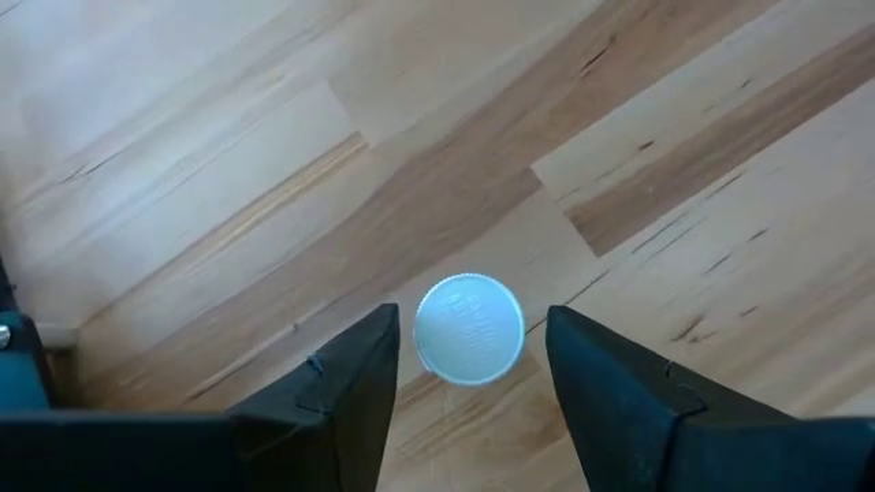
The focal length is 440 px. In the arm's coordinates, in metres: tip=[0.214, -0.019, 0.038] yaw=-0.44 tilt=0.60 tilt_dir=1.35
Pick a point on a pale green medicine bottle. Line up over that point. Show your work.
Pale green medicine bottle: pixel (468, 328)
Where the gripper would land: (481, 326)
Gap right in the image ~ -0.003 m
Gap up in the image ~ -0.001 m
Image right, in the arm's axes = (cos(yaw), sin(yaw)) = (cos(-0.44), sin(-0.44)) = (0.905, -0.426)
Image up, in the arm's axes = (-sin(yaw), cos(yaw)) = (0.426, 0.905)
Move = gap right * image right + gap up * image up = -0.003 * (0.905, -0.426) + (-0.001) * (0.426, 0.905) = (-0.003, 0.000) m
Goal = tip + move = (0.214, -0.019) + (-0.003, 0.000) = (0.211, -0.019) m
Distance to move = sqrt((-0.003)**2 + 0.000**2) = 0.003 m
Lined up before moving (within 0.02 m)? 0.003 < 0.02, so yes
